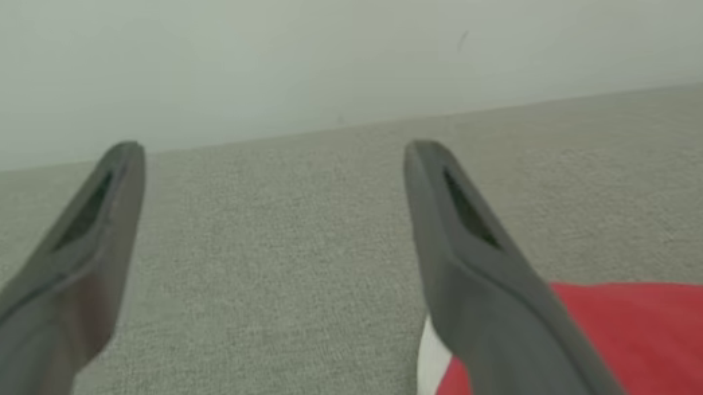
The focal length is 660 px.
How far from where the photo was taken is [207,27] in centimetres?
53.9

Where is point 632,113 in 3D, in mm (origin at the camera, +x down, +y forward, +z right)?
(-59, 477, 192)

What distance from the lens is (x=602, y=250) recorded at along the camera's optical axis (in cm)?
33.2

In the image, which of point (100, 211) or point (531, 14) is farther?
point (531, 14)

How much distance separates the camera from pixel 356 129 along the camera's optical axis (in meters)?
0.461

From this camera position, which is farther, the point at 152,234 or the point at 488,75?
the point at 488,75

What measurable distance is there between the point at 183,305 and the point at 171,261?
0.034 metres

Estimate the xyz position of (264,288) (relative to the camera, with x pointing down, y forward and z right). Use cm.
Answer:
(4.0, 30.5, -4.0)

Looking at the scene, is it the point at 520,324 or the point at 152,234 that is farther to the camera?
the point at 152,234

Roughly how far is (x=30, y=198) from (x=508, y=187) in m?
0.278

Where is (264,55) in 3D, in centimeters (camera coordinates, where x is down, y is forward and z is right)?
(-12.5, 56.7, -7.6)

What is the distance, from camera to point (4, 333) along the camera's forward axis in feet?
0.228

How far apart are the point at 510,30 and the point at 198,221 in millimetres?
392

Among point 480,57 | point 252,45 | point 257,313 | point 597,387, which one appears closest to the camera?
point 597,387

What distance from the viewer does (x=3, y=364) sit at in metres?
0.067

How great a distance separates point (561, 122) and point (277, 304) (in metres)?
0.257

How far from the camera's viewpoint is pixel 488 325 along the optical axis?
83 mm

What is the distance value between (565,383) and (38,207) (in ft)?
1.173

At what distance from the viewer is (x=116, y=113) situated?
1.823 feet

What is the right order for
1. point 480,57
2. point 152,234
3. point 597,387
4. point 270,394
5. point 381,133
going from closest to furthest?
point 597,387
point 270,394
point 152,234
point 381,133
point 480,57

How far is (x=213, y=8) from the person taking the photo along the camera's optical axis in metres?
0.533

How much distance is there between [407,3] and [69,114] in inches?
12.39

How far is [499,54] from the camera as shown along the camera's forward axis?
631 millimetres
